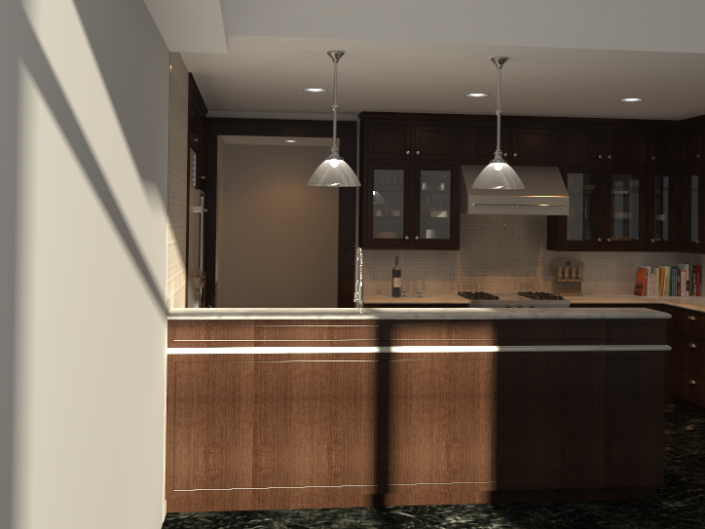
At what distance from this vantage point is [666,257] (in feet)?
27.7

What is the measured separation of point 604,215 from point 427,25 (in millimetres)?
3996

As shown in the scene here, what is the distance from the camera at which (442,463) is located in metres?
4.89

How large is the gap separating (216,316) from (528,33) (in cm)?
232

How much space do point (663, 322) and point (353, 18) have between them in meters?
2.48

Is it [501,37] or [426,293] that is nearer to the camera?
[501,37]

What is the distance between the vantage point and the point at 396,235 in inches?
308

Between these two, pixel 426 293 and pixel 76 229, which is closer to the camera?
pixel 76 229

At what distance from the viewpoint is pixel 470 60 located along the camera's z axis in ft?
17.0

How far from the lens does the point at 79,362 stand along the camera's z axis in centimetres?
232

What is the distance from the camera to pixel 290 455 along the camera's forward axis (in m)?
4.79

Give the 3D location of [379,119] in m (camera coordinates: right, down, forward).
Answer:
(0.24, -1.32, 7.76)

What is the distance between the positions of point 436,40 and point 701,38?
5.08 feet

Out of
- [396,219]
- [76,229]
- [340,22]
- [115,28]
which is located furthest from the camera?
[396,219]

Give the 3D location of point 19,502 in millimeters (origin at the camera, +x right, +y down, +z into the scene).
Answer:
(-665, 473, 1761)

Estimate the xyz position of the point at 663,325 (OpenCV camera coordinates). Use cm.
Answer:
(180, 35, 498)

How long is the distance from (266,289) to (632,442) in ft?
23.4

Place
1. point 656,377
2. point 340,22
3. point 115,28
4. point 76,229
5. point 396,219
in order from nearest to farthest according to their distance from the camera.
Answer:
point 76,229 → point 115,28 → point 340,22 → point 656,377 → point 396,219

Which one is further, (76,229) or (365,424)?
(365,424)

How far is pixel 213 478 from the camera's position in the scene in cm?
475

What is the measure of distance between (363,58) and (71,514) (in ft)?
11.7

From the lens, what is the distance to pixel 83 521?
243cm

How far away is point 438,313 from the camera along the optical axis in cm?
484
